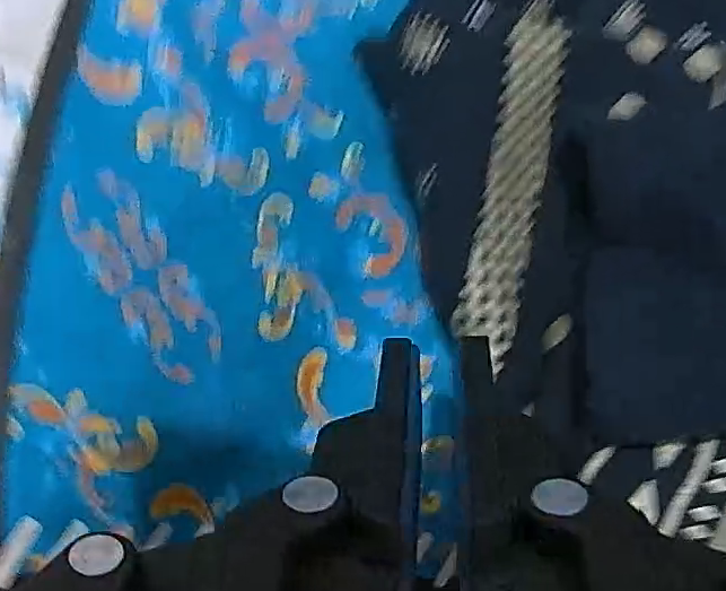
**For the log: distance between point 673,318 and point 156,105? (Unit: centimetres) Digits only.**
12.2

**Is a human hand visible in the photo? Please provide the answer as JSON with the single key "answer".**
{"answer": "no"}

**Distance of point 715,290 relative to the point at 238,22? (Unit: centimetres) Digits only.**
13.0

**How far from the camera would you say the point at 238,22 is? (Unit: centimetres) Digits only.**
16.4

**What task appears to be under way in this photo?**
The gripper appears to be handling or approaching patterned fabric.

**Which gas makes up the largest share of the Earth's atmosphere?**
Nitrogen

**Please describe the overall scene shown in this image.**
The image shows a dark two-fingered gripper in front of patterned fabric-like material. On the left is a bright blue area with orange, yellow and pinkish curved motifs, while the right side is dark navy with pale patterned patches. The view is somewhat blurred.

